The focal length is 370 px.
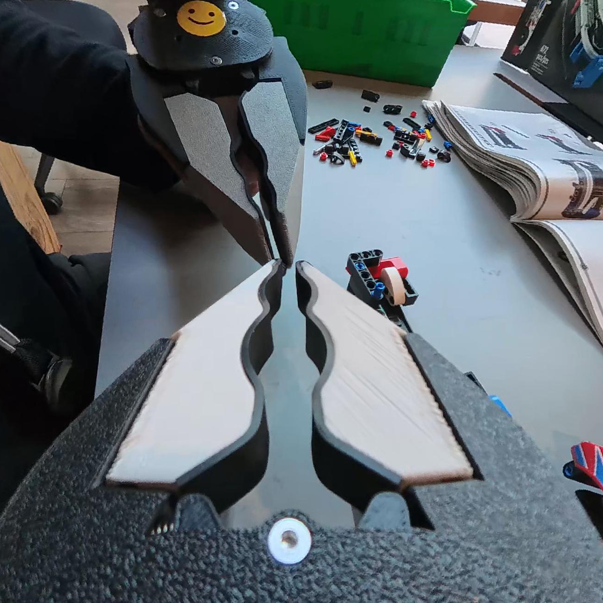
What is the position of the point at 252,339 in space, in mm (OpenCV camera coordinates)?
(-13, 10, 96)

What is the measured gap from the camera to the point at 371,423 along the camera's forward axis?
0.241ft

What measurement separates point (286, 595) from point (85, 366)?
214mm

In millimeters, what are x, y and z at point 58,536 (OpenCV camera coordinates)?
(-36, 35, 54)

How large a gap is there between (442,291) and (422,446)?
0.715 feet

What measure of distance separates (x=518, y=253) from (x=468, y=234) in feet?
0.14

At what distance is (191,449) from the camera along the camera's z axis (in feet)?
0.22

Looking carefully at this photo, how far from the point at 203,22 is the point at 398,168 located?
239 mm

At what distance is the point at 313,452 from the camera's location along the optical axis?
0.08m

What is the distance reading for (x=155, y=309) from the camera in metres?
0.22

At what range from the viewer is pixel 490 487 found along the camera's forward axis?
6.3cm

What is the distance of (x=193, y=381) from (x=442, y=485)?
5.3cm

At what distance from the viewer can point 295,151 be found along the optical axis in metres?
0.19

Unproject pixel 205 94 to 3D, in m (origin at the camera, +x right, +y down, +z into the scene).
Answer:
(-0.054, -0.115, 0.206)

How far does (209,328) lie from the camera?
9.8cm

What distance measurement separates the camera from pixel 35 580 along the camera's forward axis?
1.95 inches

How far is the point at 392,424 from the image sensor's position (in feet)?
0.24
